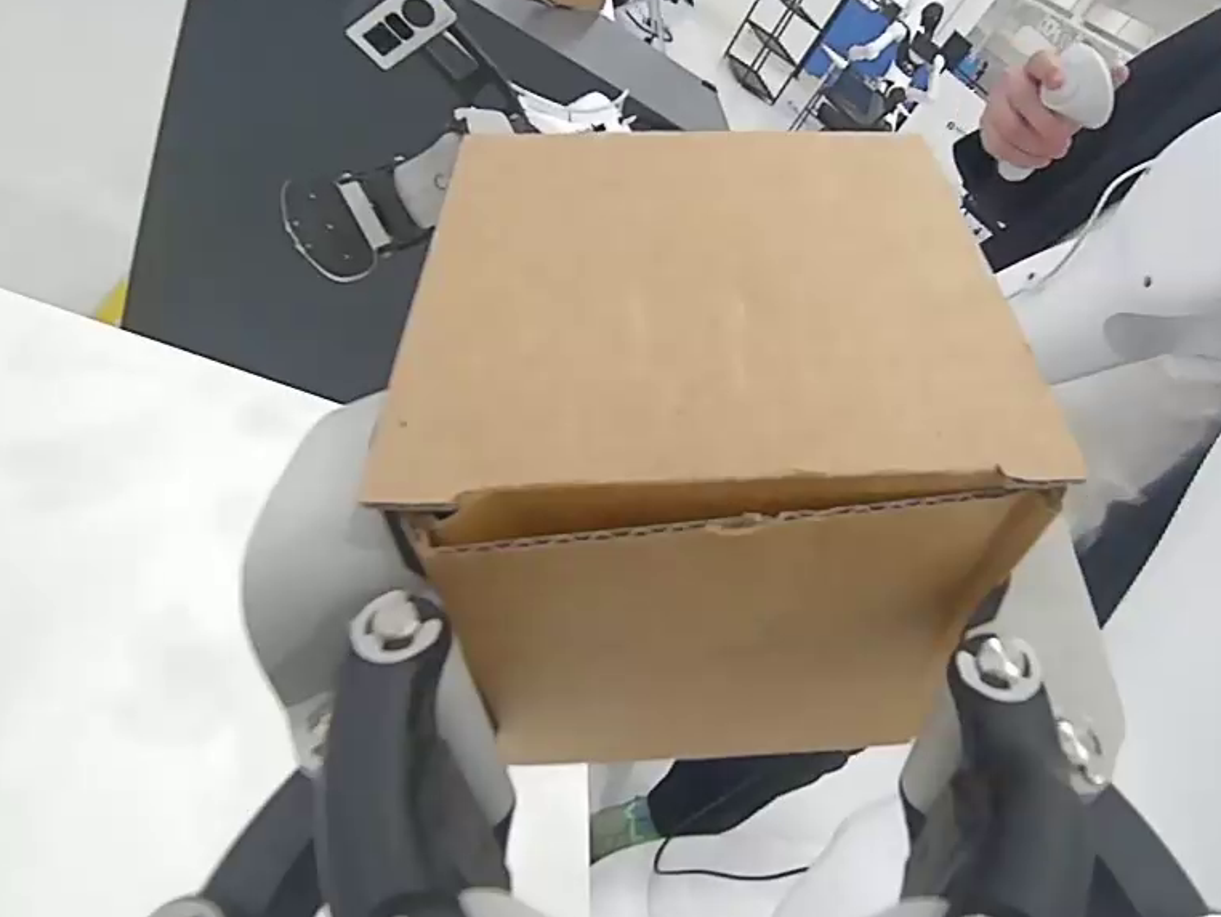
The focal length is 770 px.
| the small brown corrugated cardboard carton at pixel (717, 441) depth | 3 inches. |
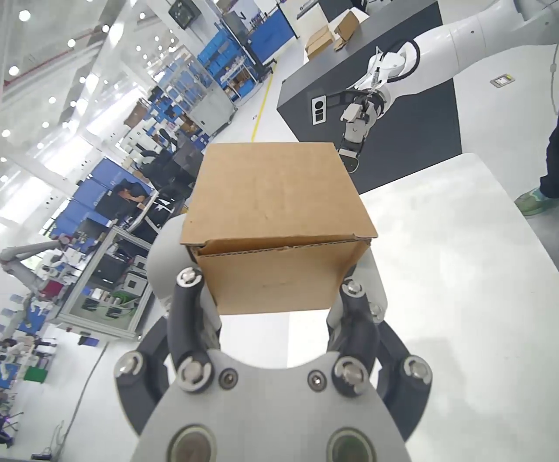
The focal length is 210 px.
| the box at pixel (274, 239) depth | 3 inches. |
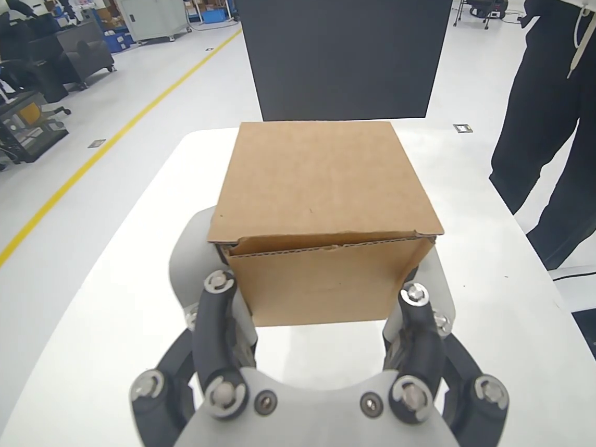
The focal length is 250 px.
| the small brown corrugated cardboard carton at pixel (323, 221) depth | 4 inches. |
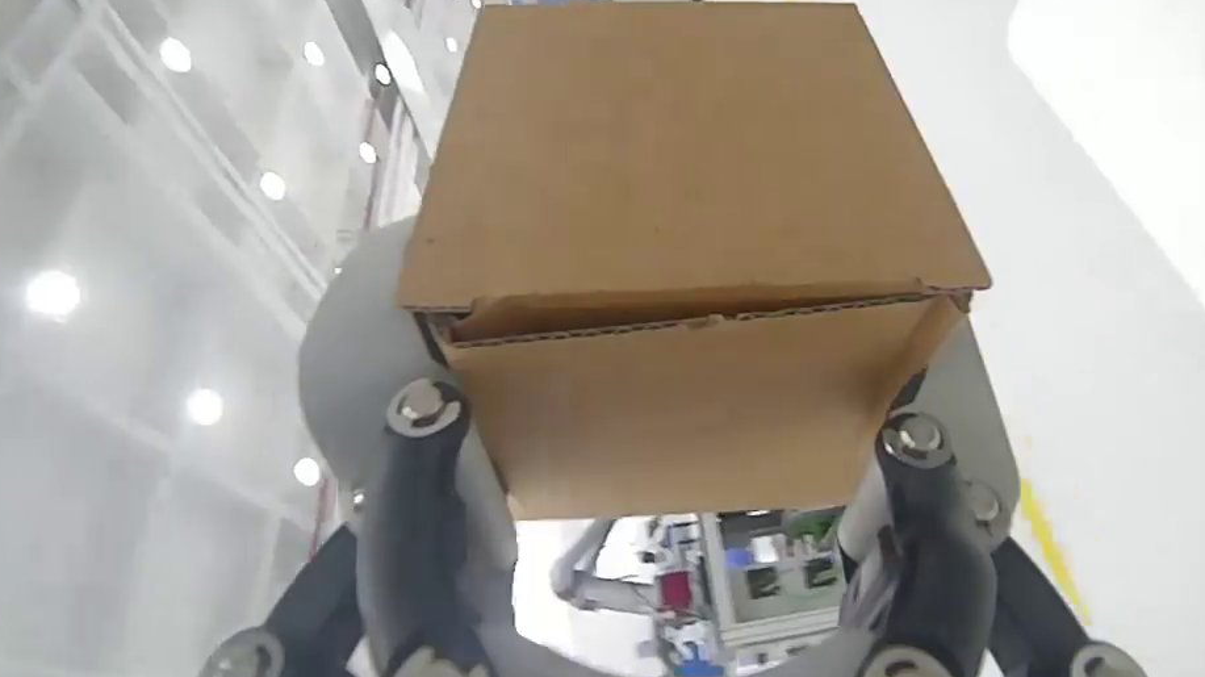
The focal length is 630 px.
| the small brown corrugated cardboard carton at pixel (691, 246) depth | 4 inches. |
